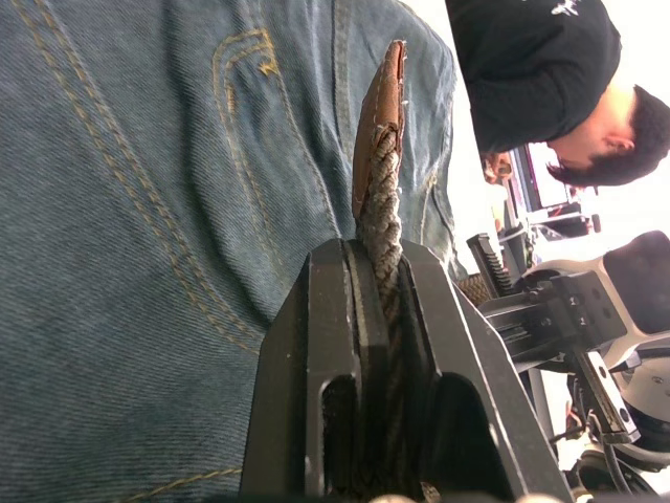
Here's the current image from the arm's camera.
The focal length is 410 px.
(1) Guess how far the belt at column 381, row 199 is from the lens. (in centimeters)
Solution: About 7.5 centimeters.
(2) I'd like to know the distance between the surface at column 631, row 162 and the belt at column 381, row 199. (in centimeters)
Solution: Close to 104.1 centimeters.
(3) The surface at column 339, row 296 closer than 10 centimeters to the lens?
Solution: Yes.
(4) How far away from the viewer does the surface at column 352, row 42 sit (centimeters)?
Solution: About 24.0 centimeters.
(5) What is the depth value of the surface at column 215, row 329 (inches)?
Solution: About 5.0 inches.
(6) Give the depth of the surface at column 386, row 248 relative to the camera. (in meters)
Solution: Somewhere near 0.072 meters.
